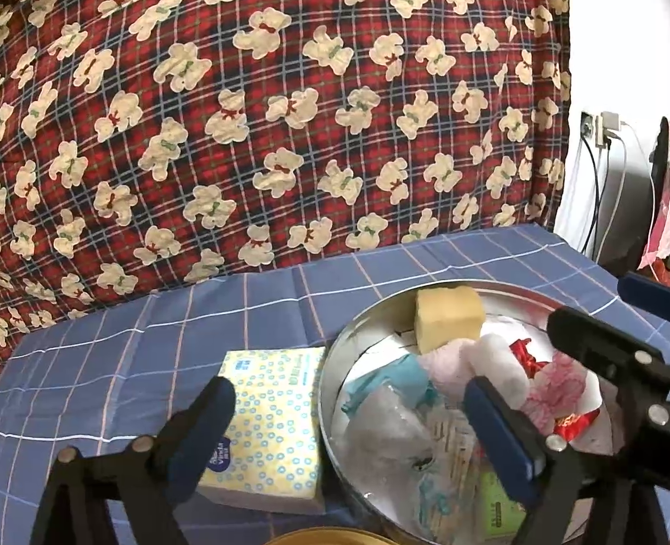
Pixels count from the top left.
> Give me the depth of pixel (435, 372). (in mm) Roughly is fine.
That's 233mm.
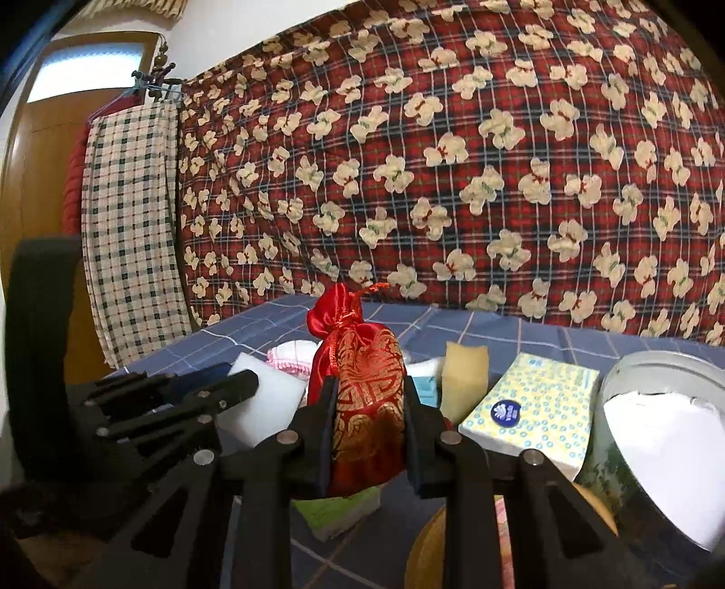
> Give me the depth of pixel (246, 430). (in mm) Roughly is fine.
That's 156mm.
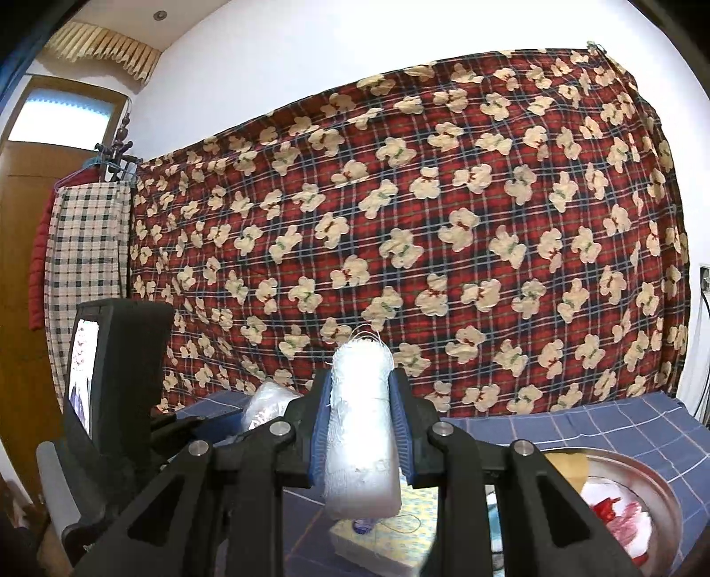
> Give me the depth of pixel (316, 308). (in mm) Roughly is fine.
That's 535mm.
